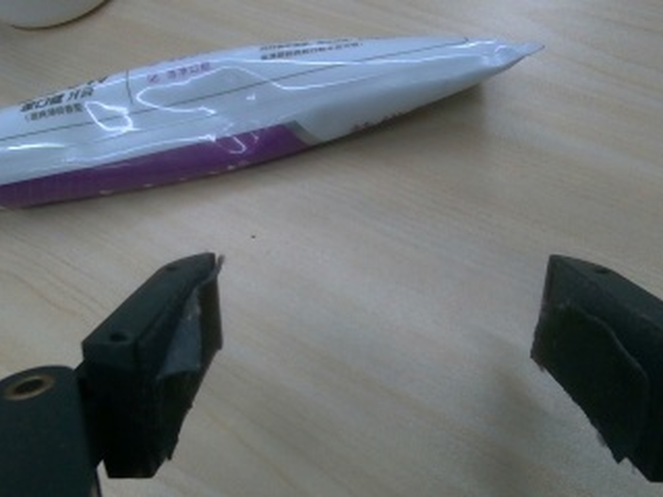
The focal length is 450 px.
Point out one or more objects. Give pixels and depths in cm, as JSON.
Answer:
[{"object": "toothpaste tube", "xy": [210, 114], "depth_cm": 14.4}]

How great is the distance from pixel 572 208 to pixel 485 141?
0.036 metres

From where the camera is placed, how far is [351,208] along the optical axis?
14.7cm

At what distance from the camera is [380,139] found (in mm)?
158

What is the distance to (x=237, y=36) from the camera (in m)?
0.191

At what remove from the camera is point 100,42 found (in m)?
0.200

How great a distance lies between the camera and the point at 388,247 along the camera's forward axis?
139 mm

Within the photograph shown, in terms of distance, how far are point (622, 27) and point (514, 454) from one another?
160 mm

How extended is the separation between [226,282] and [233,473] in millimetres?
54

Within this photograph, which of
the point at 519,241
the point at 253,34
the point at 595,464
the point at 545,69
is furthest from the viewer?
the point at 253,34

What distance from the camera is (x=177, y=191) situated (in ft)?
0.519

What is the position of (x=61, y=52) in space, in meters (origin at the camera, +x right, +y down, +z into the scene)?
(-0.120, -0.087, 0.201)

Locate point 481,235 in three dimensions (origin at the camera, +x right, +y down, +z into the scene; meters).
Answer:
(0.046, -0.004, 0.137)

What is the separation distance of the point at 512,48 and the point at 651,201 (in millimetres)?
63

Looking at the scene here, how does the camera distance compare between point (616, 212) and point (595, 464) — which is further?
point (616, 212)

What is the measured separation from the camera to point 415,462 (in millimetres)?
113

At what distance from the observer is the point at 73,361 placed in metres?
0.129

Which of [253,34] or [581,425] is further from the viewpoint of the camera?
[253,34]
